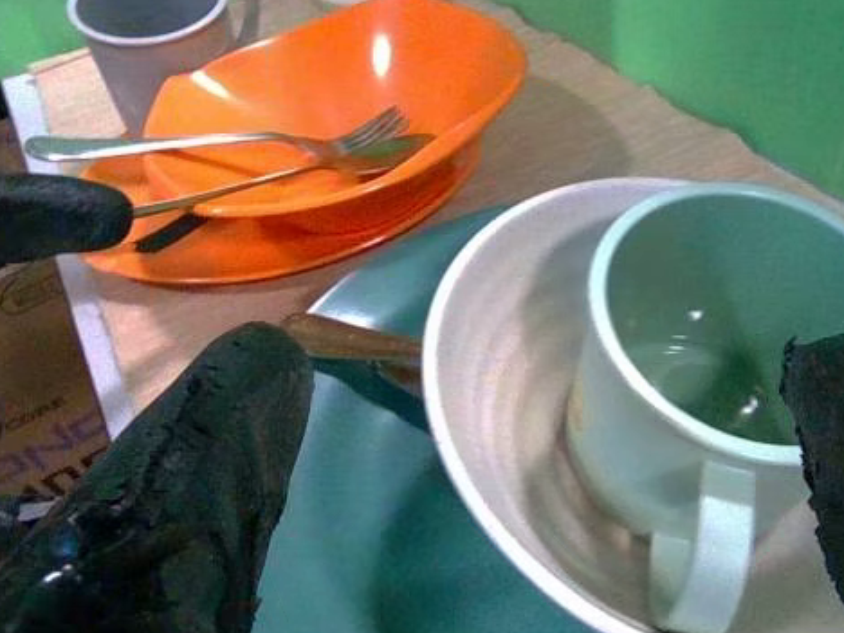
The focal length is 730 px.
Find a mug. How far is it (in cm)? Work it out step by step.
Position in the image: (709, 275)
Endpoints: (606, 509), (831, 213)
Size in the image = sqrt((831 - 606)**2 + (509 - 213)**2) = 372 px
Real size ~ 10.4 cm
Depth = focal length * real size / size in the image = 730 * 10.4 / 372 = 20.4 cm
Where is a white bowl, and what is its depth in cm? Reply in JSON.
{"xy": [505, 320], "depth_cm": 22.2}
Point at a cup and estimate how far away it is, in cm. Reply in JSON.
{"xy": [154, 18], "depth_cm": 41.0}
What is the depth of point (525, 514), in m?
0.203
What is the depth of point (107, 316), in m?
0.329
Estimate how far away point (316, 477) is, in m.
0.243
